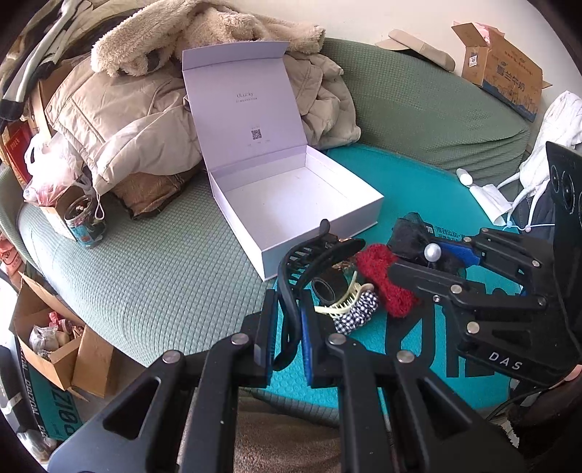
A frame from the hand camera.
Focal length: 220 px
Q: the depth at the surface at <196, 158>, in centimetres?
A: 38.5
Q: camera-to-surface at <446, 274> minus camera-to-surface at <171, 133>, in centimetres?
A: -21.8
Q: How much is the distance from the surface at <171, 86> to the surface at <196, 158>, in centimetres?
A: 18.3
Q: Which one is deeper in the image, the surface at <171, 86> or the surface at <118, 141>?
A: surface at <171, 86>
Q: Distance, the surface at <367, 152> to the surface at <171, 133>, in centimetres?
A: 50.4
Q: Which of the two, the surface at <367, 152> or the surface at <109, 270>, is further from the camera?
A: surface at <367, 152>
